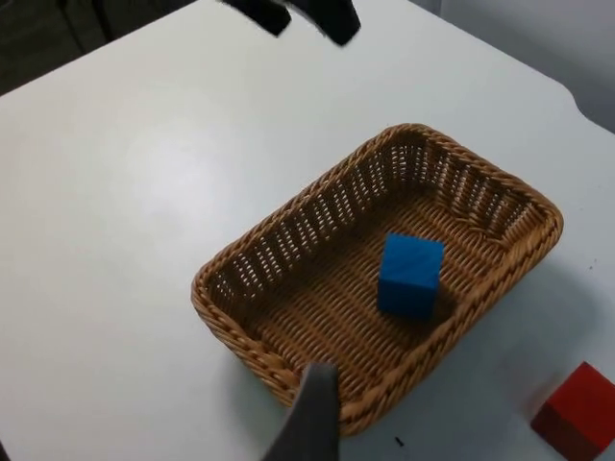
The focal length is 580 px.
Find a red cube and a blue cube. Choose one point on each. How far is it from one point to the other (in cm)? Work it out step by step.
Red cube: pixel (577, 412), depth ≈ 43.0 cm
Blue cube: pixel (411, 277), depth ≈ 49.1 cm
Gap in the image plane ≈ 14.4 cm
Depth gap = 49.1 - 43.0 = 6.1 cm
Total distance = sqrt(gap in the image plane^2 + depth gap^2) = sqrt(14.4^2 + 6.1^2) = 15.6 cm
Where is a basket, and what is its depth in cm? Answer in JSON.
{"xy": [280, 258], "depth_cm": 55.2}
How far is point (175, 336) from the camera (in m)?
0.540
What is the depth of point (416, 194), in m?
0.618
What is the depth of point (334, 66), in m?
0.772
